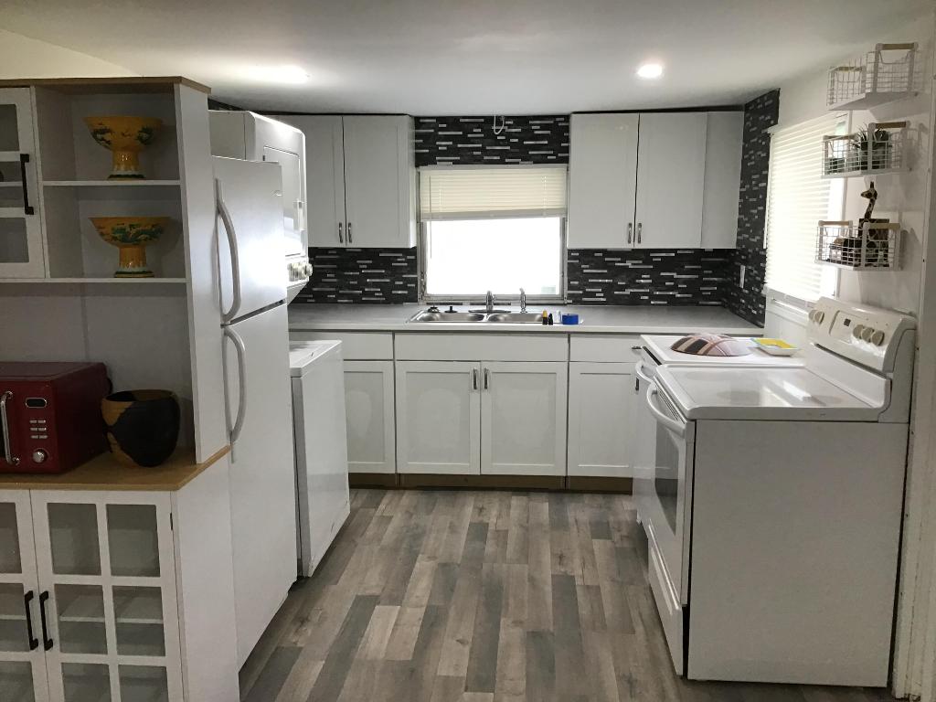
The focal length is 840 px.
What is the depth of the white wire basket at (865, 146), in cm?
288.0
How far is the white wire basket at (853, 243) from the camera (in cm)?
293.2
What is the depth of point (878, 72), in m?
2.75
